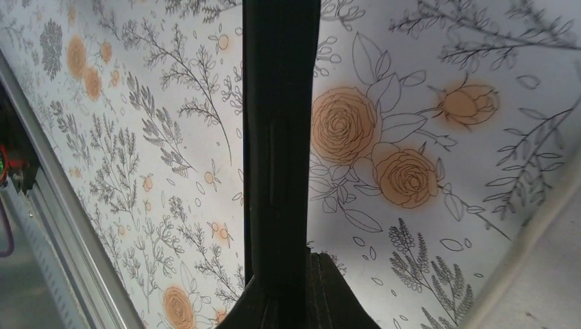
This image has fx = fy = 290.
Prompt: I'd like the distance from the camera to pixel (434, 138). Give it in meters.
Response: 0.127 meters

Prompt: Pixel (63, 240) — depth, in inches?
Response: 13.6 inches

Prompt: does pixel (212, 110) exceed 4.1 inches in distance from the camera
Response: yep

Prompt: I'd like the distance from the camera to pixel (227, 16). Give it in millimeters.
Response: 182 millimeters

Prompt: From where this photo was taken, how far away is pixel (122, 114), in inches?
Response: 10.1 inches

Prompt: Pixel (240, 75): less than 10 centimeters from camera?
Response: nope

